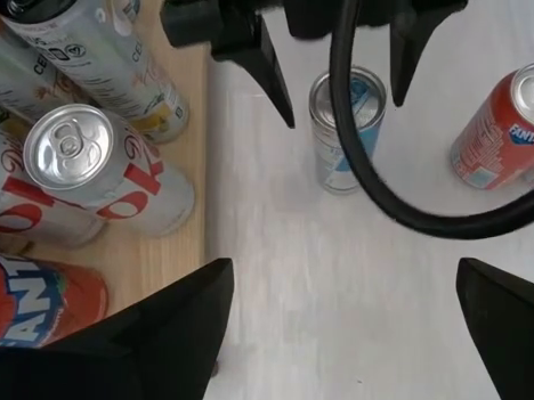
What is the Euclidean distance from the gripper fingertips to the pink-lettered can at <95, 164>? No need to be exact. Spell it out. Seventeen centimetres
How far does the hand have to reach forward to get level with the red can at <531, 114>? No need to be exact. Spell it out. Sixteen centimetres
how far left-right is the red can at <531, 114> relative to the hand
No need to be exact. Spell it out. Fourteen centimetres to the right
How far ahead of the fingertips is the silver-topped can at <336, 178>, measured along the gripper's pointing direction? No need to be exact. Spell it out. Twenty-three centimetres
